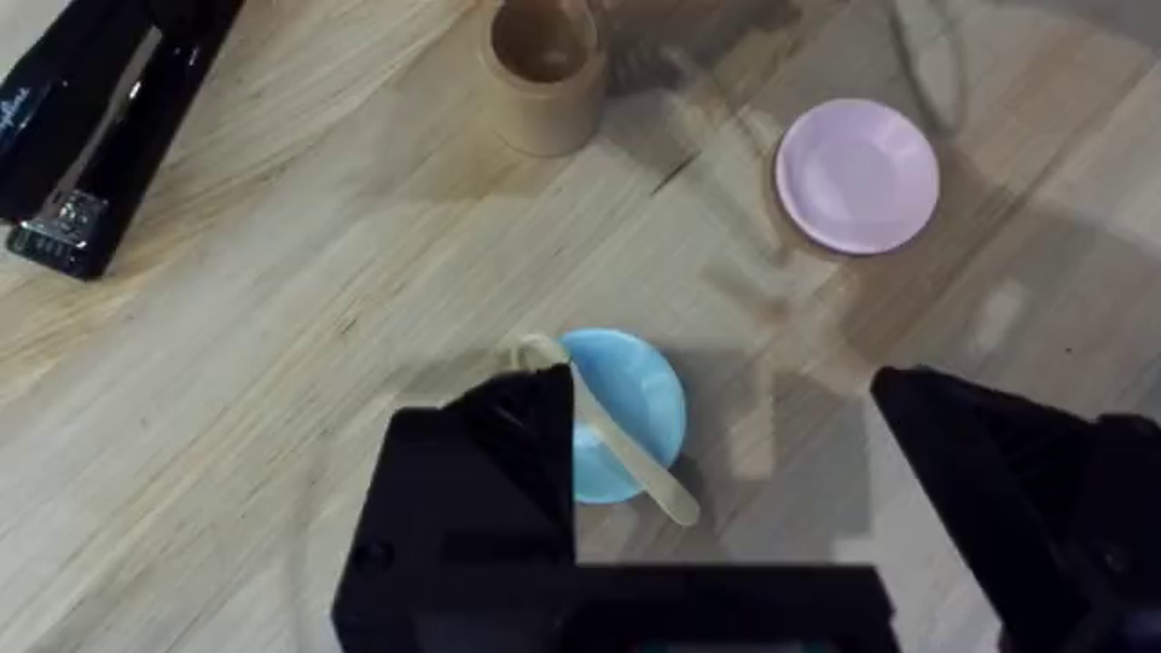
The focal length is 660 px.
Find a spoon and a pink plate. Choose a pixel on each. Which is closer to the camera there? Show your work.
Spoon: pixel (624, 452), depth ≈ 28.9 cm
Pink plate: pixel (855, 176), depth ≈ 32.8 cm
Comparison: 28.9 < 32.8
Closer: spoon
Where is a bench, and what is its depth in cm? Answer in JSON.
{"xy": [273, 363], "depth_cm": 31.1}
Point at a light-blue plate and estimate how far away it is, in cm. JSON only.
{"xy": [639, 385], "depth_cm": 30.6}
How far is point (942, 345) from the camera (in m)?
0.320
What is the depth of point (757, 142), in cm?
33.6
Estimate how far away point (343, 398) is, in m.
0.309
